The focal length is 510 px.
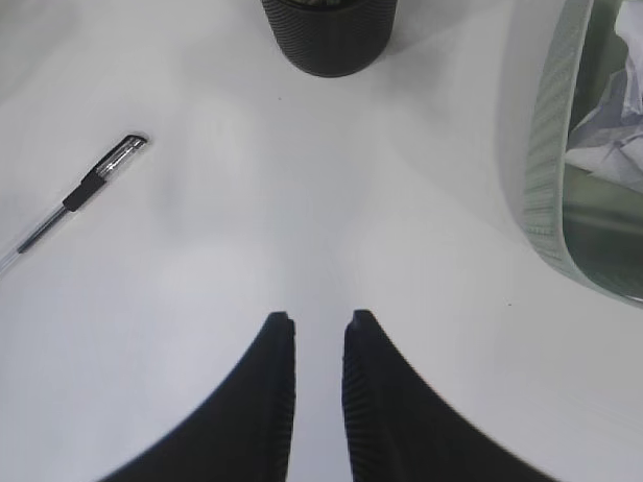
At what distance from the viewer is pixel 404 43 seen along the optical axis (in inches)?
12.81

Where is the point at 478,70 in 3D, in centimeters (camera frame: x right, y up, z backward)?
(9.9, 10.8, -32.2)

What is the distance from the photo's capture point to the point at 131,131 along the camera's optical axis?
0.341 metres

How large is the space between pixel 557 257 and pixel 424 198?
96 mm

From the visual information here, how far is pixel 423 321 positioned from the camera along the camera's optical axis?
1.076 feet

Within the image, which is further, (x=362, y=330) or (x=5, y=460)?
(x=5, y=460)

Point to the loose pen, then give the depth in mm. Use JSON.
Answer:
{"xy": [87, 189], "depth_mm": 339}

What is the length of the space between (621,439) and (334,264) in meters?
0.205

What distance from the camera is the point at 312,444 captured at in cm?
33.6

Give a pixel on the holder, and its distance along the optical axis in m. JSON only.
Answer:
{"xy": [330, 35], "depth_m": 0.262}

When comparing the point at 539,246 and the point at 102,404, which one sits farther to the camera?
the point at 102,404

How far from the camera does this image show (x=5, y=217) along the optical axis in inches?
13.74

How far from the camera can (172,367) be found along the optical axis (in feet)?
1.123

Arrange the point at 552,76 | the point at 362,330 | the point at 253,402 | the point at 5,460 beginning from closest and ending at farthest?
the point at 253,402 → the point at 362,330 → the point at 552,76 → the point at 5,460

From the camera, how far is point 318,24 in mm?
247

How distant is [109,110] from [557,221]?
0.928ft

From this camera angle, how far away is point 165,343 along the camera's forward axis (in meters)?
0.342

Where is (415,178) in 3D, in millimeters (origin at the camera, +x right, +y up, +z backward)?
(60, 40, -326)

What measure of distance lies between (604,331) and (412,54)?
20.9 cm
